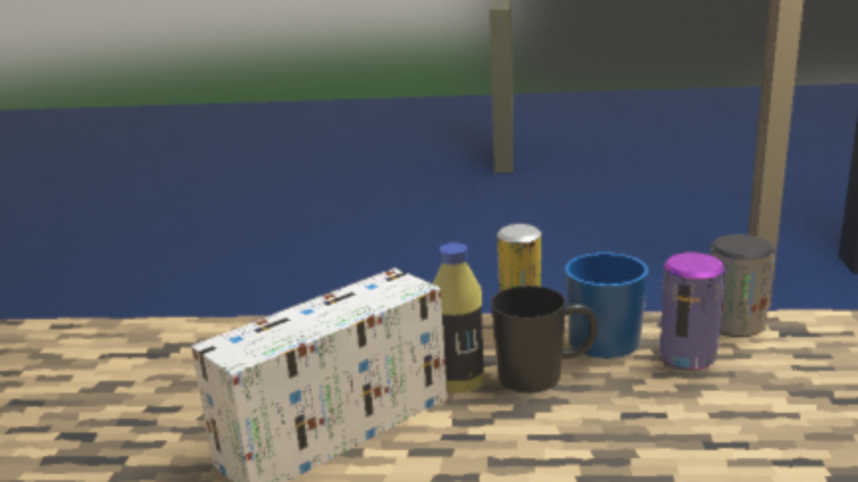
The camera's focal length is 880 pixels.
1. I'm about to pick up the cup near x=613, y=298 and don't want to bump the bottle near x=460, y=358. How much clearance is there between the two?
119 millimeters
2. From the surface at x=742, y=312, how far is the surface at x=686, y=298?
125 millimeters
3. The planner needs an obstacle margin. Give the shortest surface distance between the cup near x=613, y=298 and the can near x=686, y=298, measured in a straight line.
22 millimeters
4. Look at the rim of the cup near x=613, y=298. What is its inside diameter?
90 millimeters
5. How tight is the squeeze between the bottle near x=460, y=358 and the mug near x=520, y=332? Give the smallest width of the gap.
10 millimeters
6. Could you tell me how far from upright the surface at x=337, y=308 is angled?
90 degrees
